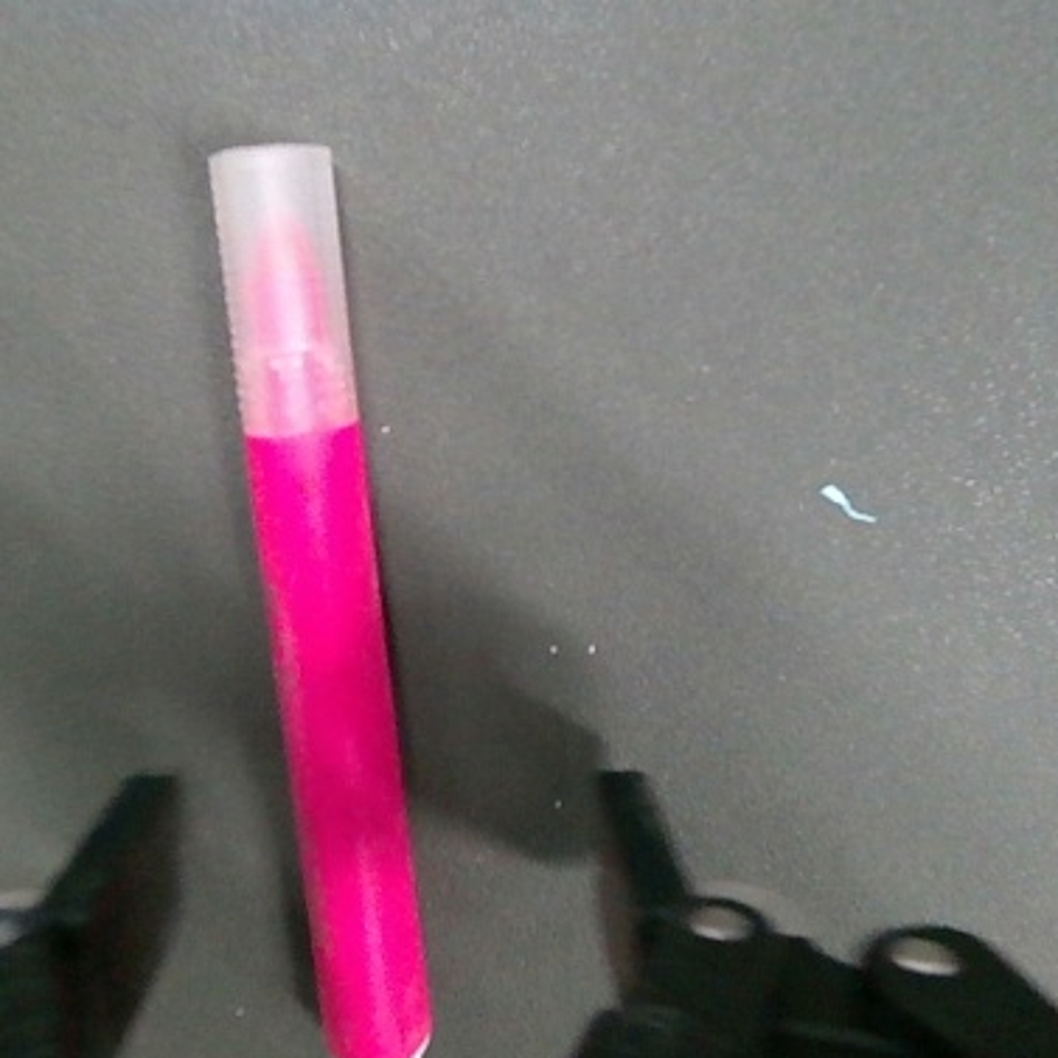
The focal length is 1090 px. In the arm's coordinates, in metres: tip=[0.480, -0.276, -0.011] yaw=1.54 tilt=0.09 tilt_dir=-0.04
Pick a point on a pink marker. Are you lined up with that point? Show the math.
Pink marker: pixel (324, 644)
Going straight down, the gripper lands at: (389, 872)
Gap right in the picture ≈ -0.007 m
Gap up in the picture ≈ 0.042 m
Picture right, in the arm's axes = (cos(yaw), sin(yaw)) = (cos(1.54), sin(1.54)) = (0.031, 1.000)
Picture up, in the arm's axes = (-sin(yaw), cos(yaw)) = (-1.000, 0.031)
Move = gap right × picture right + gap up × picture up = -0.007 × (0.031, 1.000) + 0.042 × (-1.000, 0.031) = (-0.042, -0.006) m
Target = tip + move = (0.480, -0.276) + (-0.042, -0.006) = (0.438, -0.282) m
Distance to move = √((-0.042)² + (-0.006)²) = 0.042 m
Lined up (within 0.02 m)? 0.042 ≥ 0.02, so no
